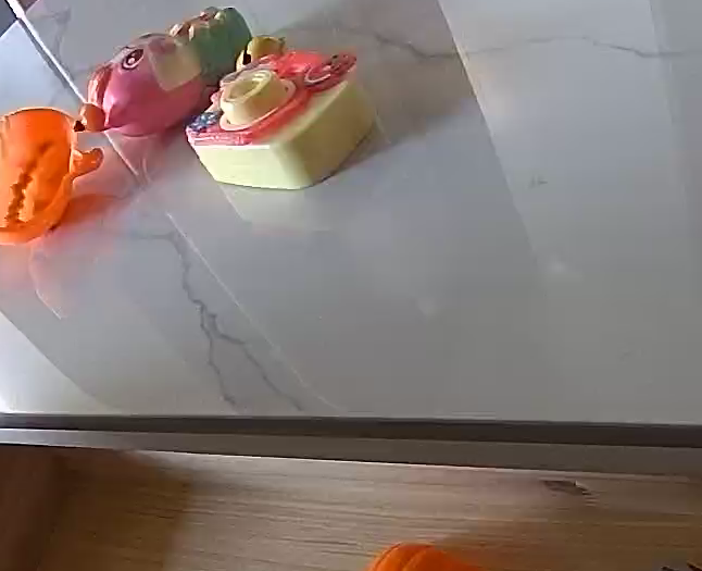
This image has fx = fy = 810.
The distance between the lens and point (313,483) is 355 mm.
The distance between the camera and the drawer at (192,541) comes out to 357 mm.
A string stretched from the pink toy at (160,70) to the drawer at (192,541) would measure 208 mm.
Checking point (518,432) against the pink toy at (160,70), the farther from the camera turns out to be the pink toy at (160,70).
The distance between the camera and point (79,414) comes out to 203 mm.
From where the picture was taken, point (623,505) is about 291 mm away.
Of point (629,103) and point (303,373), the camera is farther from point (629,103).
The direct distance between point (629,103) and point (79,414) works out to 171 mm.
